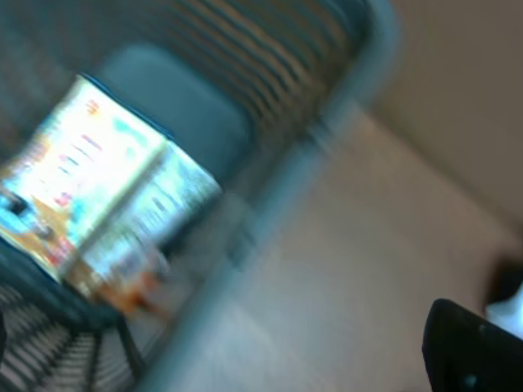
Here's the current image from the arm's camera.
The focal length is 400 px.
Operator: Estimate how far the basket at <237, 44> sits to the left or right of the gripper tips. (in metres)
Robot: right 0.036 m
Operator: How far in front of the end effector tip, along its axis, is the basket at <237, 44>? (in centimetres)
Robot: 43.8 cm
